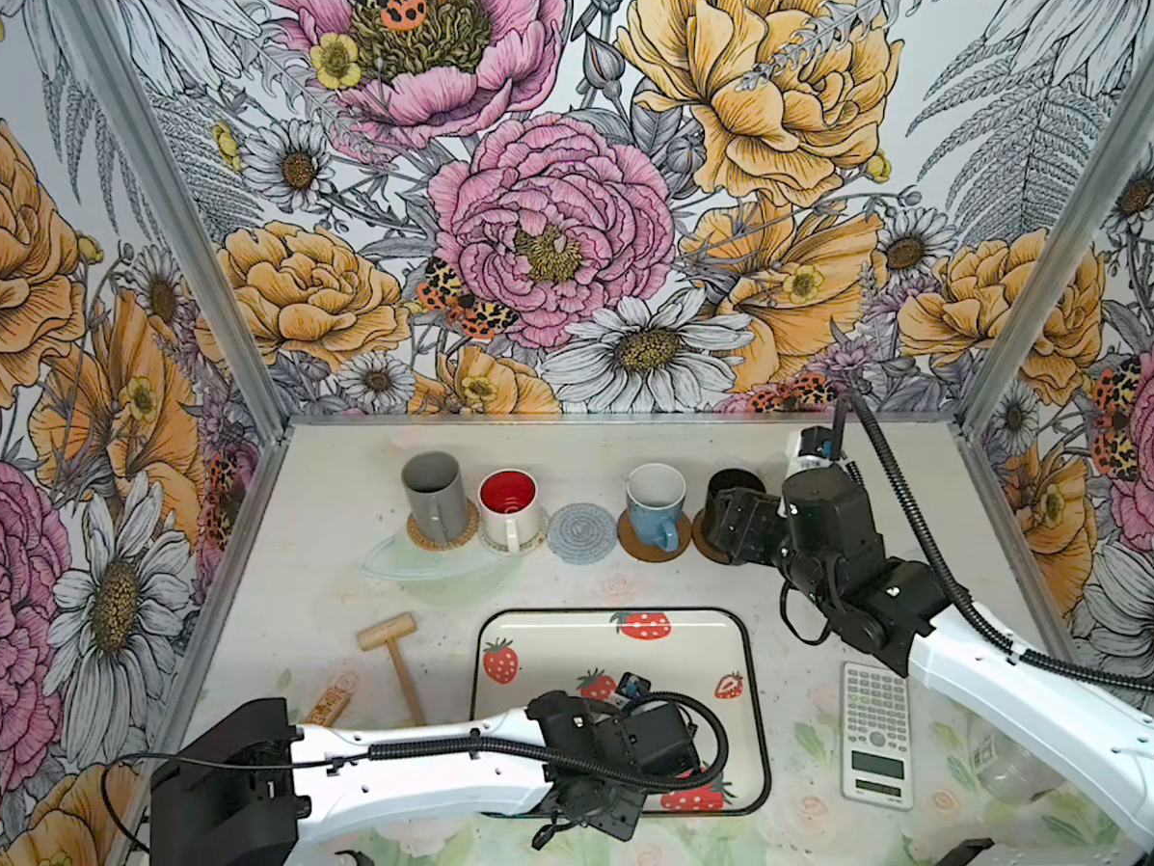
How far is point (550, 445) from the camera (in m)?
1.237
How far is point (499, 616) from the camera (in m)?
0.984
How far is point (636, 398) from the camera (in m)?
1.273
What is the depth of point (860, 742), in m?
0.876
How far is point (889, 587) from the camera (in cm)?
58.1
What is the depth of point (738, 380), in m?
1.238
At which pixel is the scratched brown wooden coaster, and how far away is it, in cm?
(698, 526), 108.9 cm
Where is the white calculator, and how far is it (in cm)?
(877, 753), 86.5 cm
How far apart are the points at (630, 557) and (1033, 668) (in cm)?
62.2
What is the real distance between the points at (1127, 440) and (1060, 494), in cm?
15.3
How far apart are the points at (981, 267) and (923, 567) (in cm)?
69.3
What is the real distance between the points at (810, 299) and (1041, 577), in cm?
54.4
